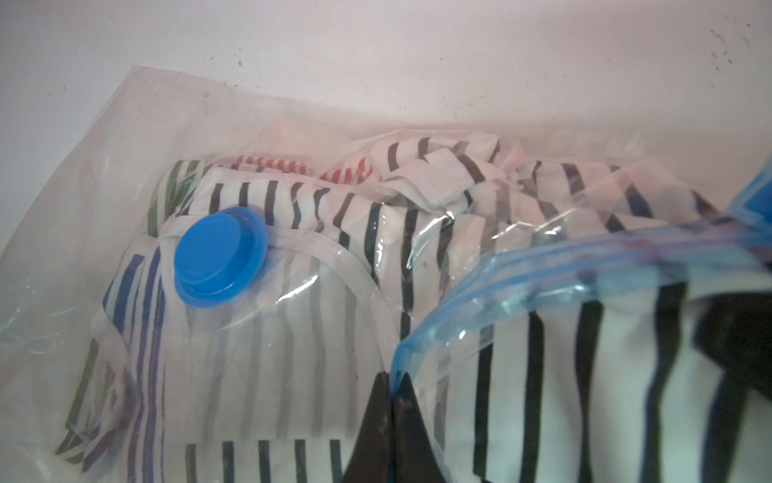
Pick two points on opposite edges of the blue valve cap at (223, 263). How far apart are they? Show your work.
Real span ≈ 4.3 cm
Edge pixels: (205, 217), (236, 296)
Span in pixels = √((236 − 205)² + (296 − 217)²) = 85 px
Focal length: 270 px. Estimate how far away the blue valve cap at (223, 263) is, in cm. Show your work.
Distance from the camera = focal length × real span ÷ span in pixels = 270 × 4.3 ÷ 85 = 13.7 cm
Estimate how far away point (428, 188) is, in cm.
14.3
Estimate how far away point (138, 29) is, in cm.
27.1
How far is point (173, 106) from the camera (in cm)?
24.4
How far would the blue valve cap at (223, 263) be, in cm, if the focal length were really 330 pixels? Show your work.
Distance from the camera = focal length × real span ÷ span in pixels = 330 × 4.3 ÷ 85 = 16.7 cm
